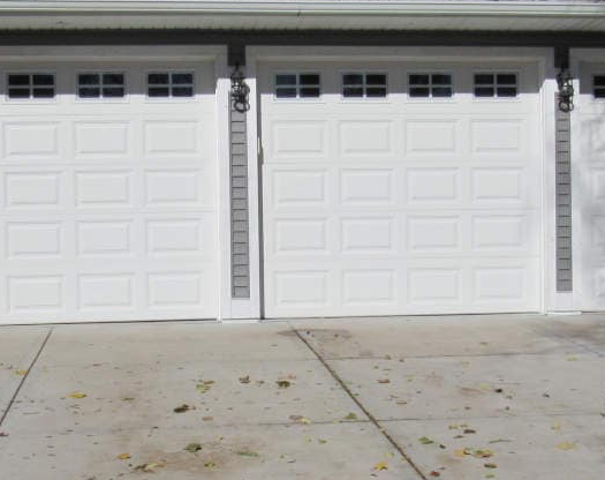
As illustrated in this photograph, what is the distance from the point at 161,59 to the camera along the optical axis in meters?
9.14

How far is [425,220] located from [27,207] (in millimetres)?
3463

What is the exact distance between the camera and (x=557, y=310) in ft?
31.3

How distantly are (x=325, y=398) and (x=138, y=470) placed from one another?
1.66m

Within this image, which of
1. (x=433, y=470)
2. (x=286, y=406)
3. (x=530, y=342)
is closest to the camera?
(x=433, y=470)

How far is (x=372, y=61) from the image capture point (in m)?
9.36

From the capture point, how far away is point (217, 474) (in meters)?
4.77

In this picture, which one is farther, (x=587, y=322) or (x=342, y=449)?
(x=587, y=322)

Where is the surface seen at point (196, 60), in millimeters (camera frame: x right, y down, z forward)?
(-919, -1546, 9221)

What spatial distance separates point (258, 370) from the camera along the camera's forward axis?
7.04 m

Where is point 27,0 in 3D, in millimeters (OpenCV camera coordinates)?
(-2164, -1875, 8344)

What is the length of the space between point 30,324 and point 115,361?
77.1 inches

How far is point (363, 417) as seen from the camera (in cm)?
580

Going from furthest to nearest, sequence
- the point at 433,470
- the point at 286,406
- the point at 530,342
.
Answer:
the point at 530,342
the point at 286,406
the point at 433,470

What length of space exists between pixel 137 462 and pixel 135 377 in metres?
1.92

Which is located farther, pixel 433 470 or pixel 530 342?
pixel 530 342

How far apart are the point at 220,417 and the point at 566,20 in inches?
199

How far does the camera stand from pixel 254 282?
9181 millimetres

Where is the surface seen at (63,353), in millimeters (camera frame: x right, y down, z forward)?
(-1747, 832, 7733)

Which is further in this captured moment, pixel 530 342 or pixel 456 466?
pixel 530 342

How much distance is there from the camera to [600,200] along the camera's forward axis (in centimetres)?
964

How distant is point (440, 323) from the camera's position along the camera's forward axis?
9076mm

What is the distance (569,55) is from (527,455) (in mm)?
5315
